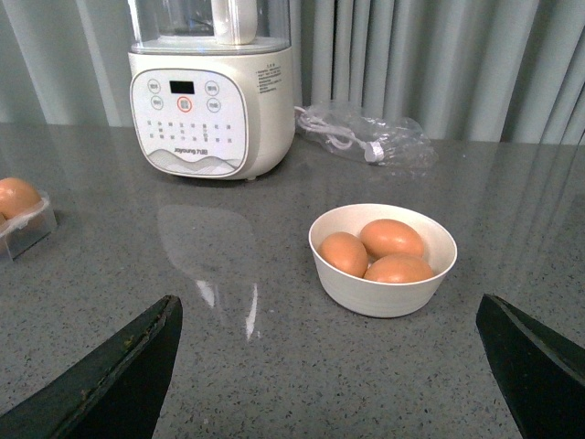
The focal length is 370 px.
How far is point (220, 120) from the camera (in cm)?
42.8
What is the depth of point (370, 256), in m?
0.329
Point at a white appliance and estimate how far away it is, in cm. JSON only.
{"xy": [212, 59], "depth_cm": 40.1}
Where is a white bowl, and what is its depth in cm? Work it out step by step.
Location: (375, 299)
Edge pixels: (314, 260), (455, 260)
Size in pixels = 455 - 314 = 141 px
Physical size ≈ 10.8 cm
Depth = focal length · physical size / size in pixels = 370 · 10.8 / 141 = 28.3 cm
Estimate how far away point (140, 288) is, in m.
0.317
